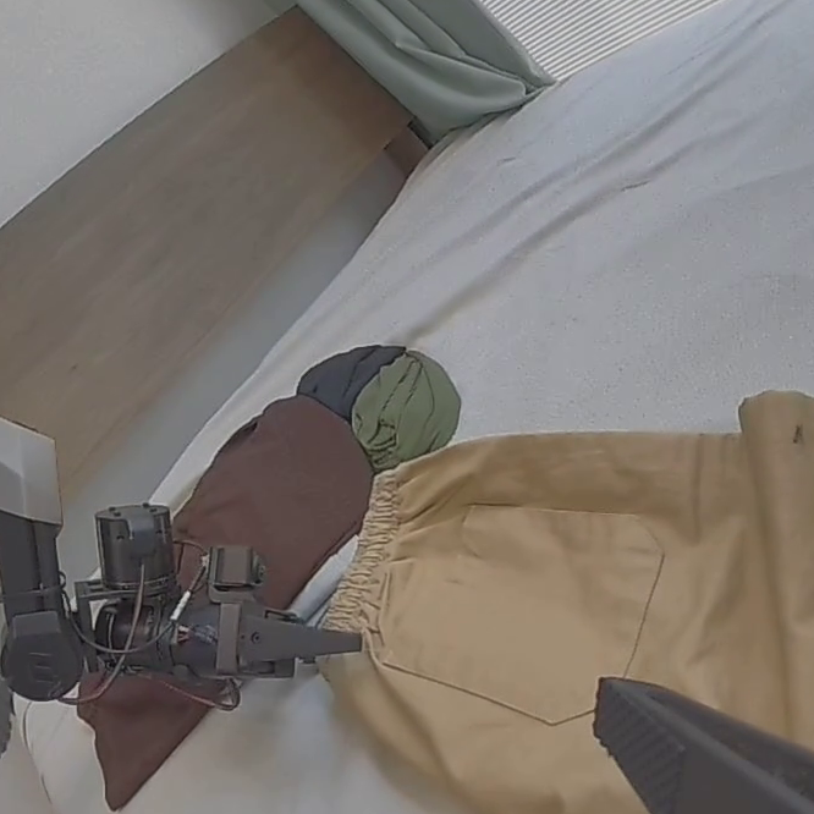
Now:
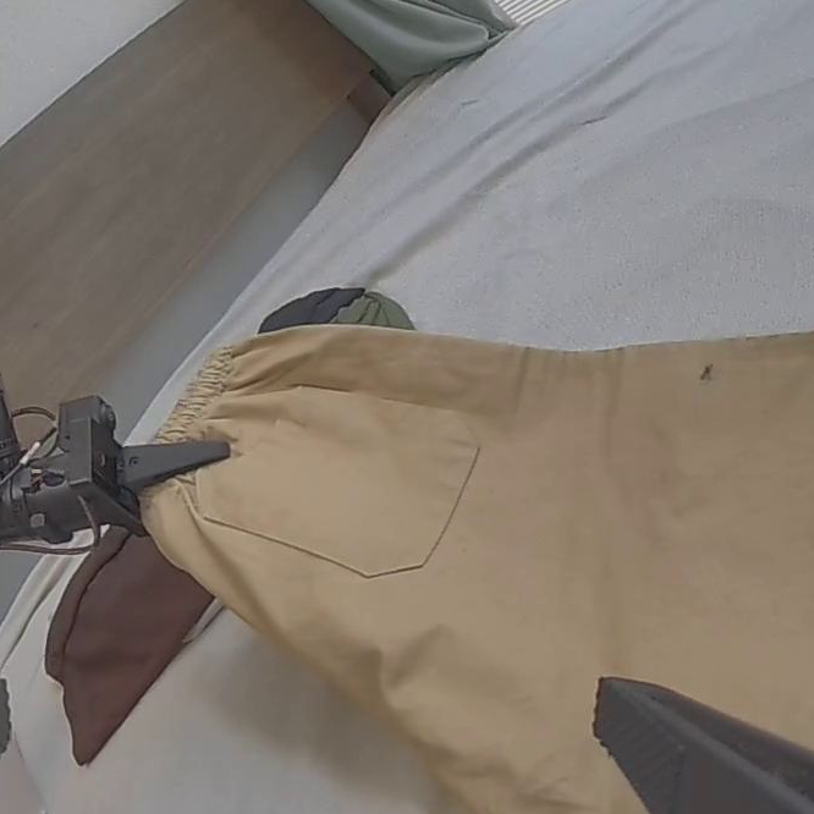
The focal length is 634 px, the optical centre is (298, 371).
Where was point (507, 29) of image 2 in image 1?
[544, 86]
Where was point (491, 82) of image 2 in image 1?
[530, 140]
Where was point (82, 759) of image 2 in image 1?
[114, 805]
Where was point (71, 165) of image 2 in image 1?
[114, 210]
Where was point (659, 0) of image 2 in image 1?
[696, 62]
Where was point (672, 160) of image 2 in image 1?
[713, 231]
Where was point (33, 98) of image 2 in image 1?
[78, 142]
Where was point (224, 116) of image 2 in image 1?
[264, 165]
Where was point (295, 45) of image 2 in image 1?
[334, 96]
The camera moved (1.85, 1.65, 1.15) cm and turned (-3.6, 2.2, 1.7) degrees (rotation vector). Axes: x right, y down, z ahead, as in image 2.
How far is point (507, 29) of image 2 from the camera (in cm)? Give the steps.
Match in image 1: (544, 86)
Lens distortion: too large to triangulate
Estimated depth ≈ 119.3 cm
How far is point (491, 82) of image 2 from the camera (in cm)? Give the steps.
Match in image 1: (530, 140)
Lens distortion: too large to triangulate
Estimated depth ≈ 97.9 cm
